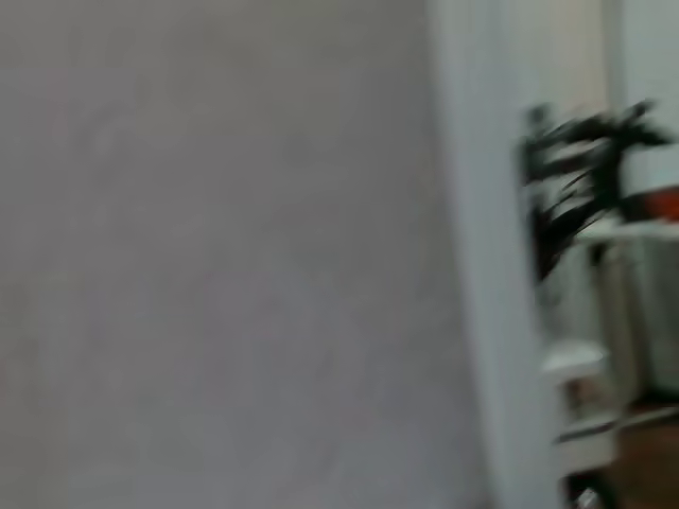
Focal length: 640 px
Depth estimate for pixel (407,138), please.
The z-distance from the camera to pixel (407,138) is 560 millimetres.

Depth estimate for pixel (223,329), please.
The z-distance from the camera to pixel (223,329) is 541 millimetres.

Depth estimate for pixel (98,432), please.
The z-distance from the camera to pixel (98,432) is 527 millimetres.

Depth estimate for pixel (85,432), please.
The z-distance from the camera to pixel (85,432) is 526 millimetres.

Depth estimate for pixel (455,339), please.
The z-distance from the camera to pixel (455,339) is 578 millimetres.

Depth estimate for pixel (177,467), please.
The z-distance from the camera to pixel (177,467) is 540 millimetres.

